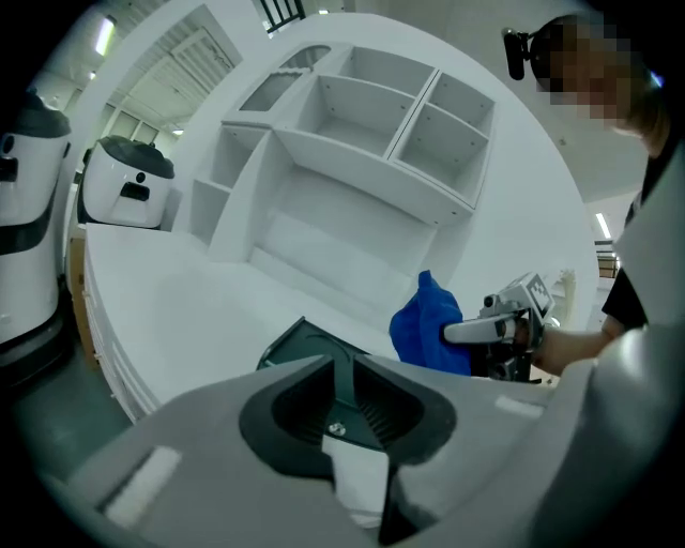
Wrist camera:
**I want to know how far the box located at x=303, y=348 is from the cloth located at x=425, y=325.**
roughly 17.5 cm

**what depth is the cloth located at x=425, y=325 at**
Around 17.6 cm.

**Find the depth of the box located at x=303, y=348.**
That's 22.8 cm.

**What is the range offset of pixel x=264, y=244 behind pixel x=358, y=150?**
Roughly 30.6 cm farther from the camera.

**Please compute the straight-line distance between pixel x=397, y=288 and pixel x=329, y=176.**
Just about 56.1 cm.

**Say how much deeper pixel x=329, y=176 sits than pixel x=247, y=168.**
The gap is 20.4 cm.

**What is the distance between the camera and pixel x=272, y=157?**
Depth: 49.0 cm.

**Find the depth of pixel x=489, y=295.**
It's 21.0 cm away.

